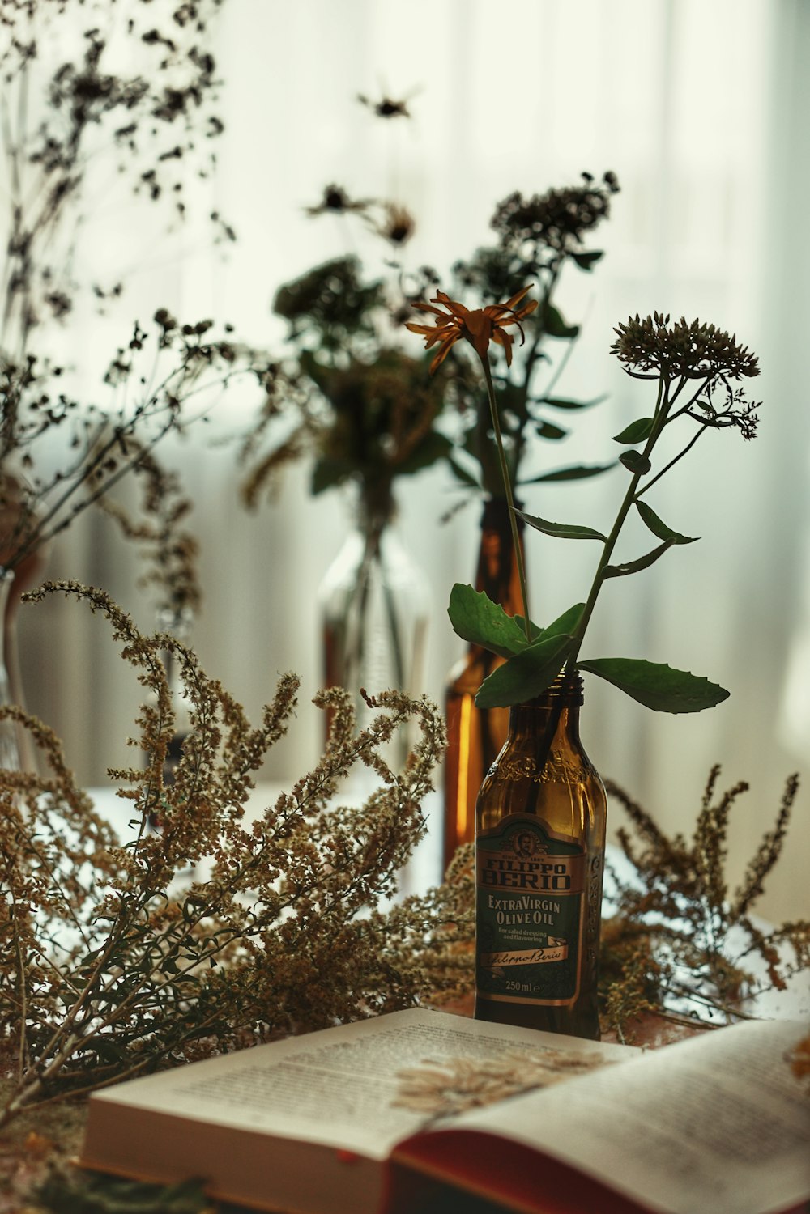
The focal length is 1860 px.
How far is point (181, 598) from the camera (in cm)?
138.1
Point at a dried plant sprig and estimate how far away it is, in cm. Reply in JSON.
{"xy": [488, 1080], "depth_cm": 77.3}
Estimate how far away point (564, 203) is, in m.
1.061
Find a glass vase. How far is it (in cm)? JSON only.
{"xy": [374, 614], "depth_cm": 145.4}
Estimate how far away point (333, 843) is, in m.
0.865
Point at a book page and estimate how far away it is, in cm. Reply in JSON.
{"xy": [333, 1078], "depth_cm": 77.7}
